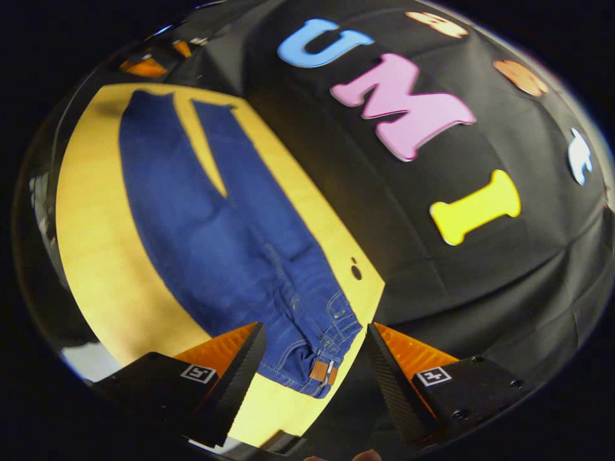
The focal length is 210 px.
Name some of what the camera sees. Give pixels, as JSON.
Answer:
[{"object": "jeans", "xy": [213, 237]}, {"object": "table", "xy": [97, 257]}]

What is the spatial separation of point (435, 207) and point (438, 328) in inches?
18.45

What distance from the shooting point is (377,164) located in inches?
18.39

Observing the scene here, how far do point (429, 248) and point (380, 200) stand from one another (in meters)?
0.20

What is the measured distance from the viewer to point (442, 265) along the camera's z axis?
18.61 inches

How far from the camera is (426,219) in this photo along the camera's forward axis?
1.480 ft

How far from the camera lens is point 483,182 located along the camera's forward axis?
1.064 feet

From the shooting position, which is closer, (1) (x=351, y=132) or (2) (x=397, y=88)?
(2) (x=397, y=88)

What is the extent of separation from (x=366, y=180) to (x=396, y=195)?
0.297 feet

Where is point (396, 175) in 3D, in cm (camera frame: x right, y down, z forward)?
(21.4, -15.5, 44.9)

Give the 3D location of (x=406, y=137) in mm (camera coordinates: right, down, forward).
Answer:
(225, -244, 387)

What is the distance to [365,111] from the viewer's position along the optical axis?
40.6cm

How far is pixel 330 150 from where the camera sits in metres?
0.51

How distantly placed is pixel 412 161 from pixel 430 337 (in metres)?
0.63

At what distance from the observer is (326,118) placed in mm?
475

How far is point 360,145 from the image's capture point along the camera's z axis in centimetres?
46.7

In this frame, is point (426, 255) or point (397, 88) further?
point (426, 255)
